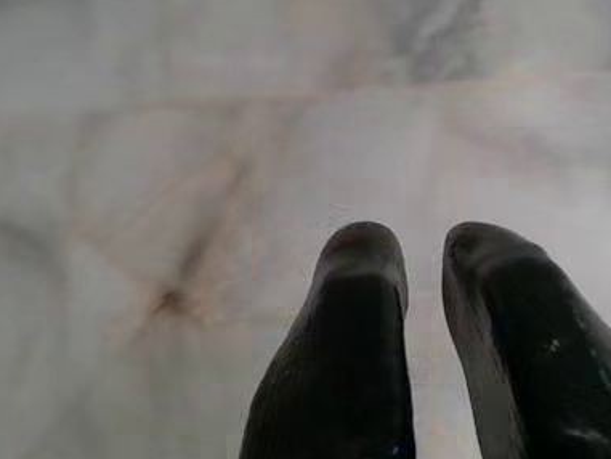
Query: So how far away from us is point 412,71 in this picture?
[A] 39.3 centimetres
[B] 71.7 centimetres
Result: [B] 71.7 centimetres
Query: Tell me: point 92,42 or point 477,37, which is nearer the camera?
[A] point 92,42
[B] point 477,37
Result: [B] point 477,37
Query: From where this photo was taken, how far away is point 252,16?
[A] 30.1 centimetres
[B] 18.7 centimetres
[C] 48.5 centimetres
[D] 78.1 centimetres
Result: [D] 78.1 centimetres
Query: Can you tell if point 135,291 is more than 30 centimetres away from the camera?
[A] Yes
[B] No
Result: [A] Yes
